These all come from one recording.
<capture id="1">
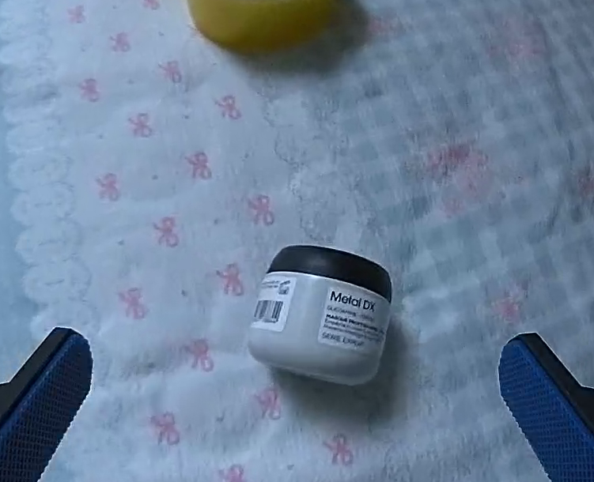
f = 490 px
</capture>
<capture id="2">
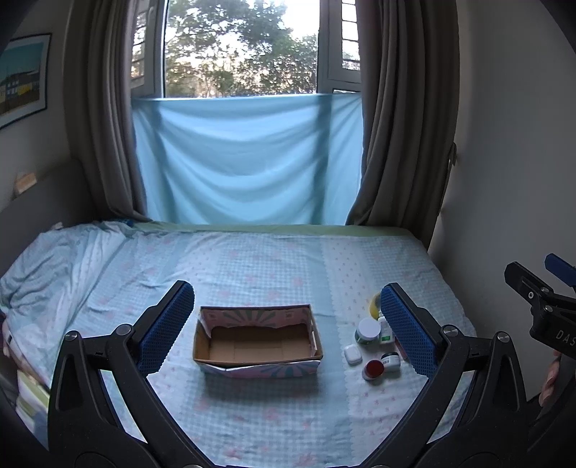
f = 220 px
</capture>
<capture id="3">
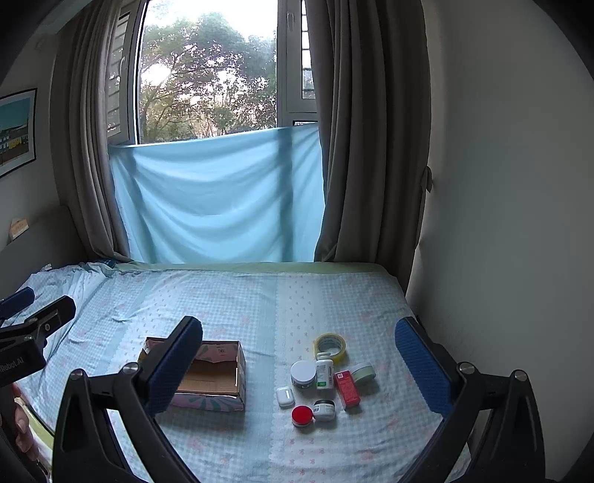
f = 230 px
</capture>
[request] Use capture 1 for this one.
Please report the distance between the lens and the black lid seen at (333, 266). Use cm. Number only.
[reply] 18.0
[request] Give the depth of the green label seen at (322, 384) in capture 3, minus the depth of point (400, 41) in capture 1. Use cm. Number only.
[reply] 25.6
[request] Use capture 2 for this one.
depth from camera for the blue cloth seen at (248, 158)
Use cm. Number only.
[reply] 110.4
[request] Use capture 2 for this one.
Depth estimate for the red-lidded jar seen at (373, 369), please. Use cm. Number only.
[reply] 44.6
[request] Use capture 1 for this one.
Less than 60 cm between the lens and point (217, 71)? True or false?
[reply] true
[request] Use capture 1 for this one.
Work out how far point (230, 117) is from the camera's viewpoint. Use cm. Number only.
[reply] 24.2
